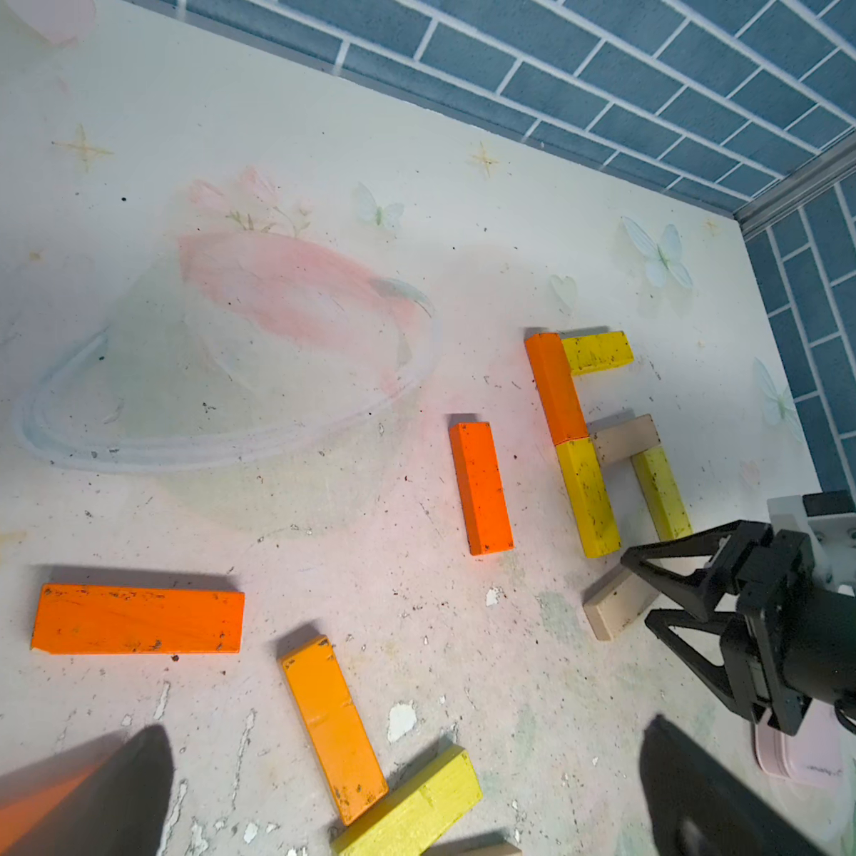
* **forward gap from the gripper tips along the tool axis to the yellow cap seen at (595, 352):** 14.1 inches
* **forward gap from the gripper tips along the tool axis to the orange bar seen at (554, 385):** 12.3 inches
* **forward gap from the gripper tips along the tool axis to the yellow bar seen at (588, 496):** 10.4 inches
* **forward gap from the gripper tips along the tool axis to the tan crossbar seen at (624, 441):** 12.5 inches
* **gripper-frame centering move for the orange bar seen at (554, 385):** right 4.8 inches, down 1.7 inches
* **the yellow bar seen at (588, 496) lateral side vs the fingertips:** right
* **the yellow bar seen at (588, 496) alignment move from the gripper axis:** right 5.7 inches, down 4.4 inches
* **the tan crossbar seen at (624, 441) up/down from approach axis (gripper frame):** down 3.7 inches
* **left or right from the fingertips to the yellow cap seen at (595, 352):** right
